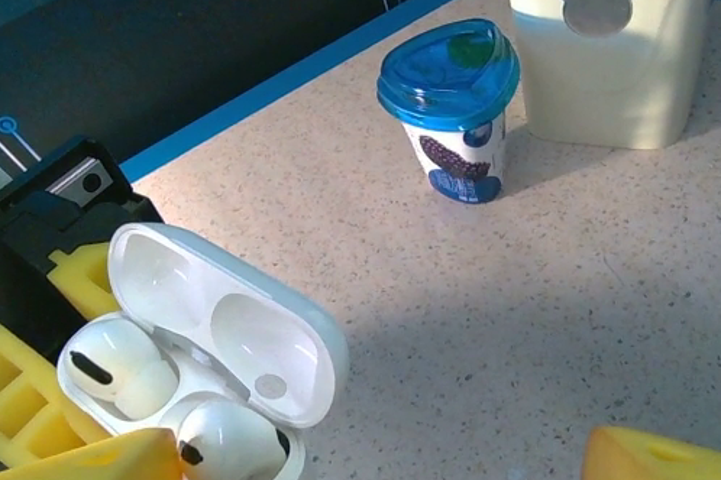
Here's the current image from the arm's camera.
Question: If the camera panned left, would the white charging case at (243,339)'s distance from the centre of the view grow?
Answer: no

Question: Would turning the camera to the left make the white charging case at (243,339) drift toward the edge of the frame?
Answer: no

